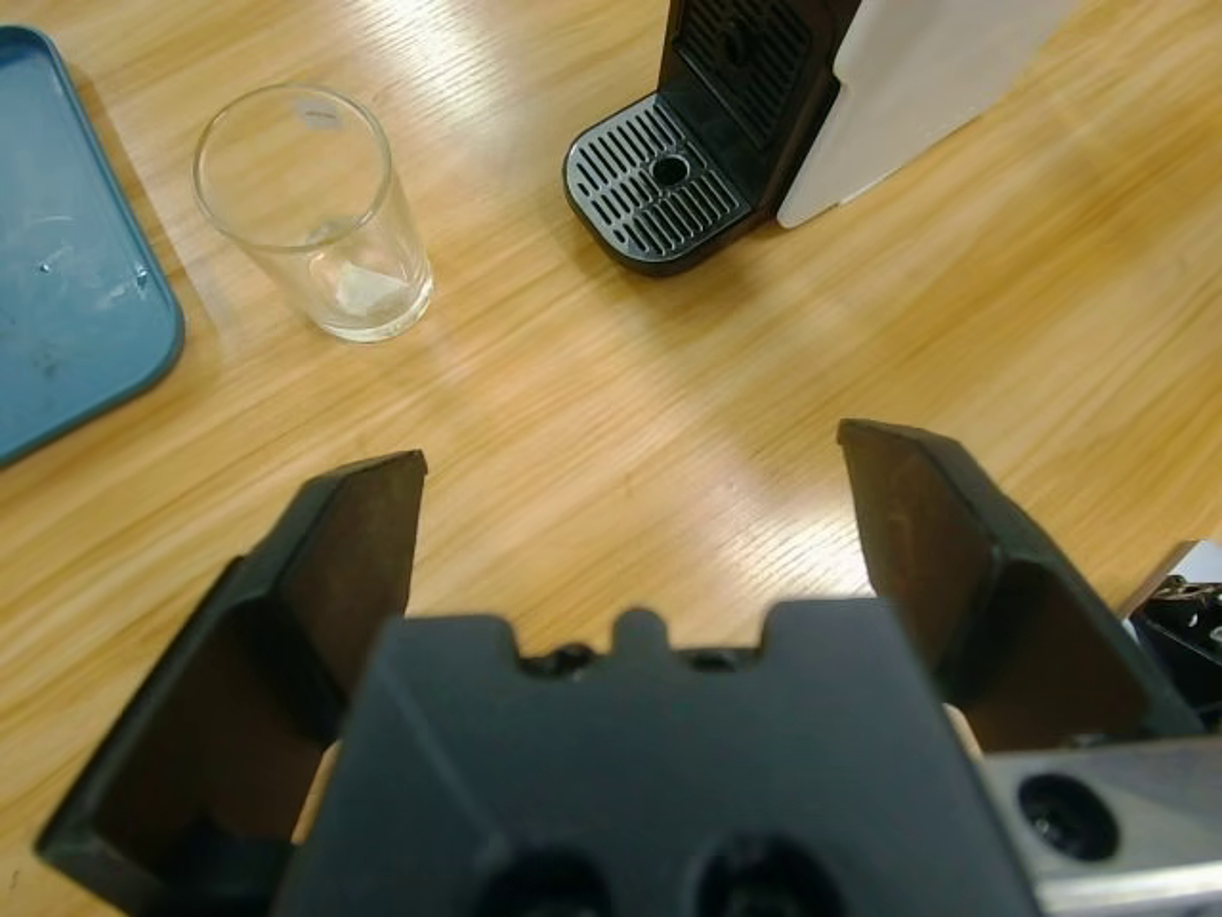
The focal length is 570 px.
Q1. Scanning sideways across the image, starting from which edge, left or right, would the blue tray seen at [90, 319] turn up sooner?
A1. left

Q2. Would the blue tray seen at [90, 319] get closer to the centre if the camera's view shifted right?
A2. no

